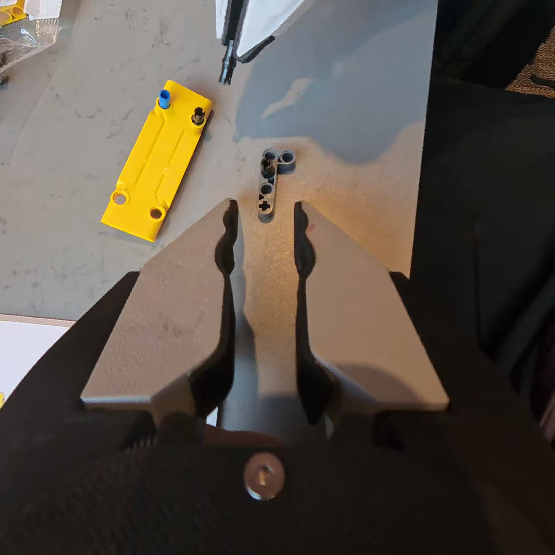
Q1. Find the depth of pixel x=533, y=342. (Unit: meters)
A1. approx. 0.233m

Q2. What's the camera's distance to pixel x=17, y=270, in meters?
A2. approx. 0.156m

Q3. Need depth of pixel x=241, y=192 from the camera. (Unit: meters)
A3. approx. 0.156m

Q4. Is the distance from the camera to pixel x=272, y=20 greater than the distance to pixel x=300, y=94?
A4. no

Q5. Let me check the distance from pixel x=272, y=20 to pixel x=315, y=200. (Unit: meters)
A5. approx. 0.072m

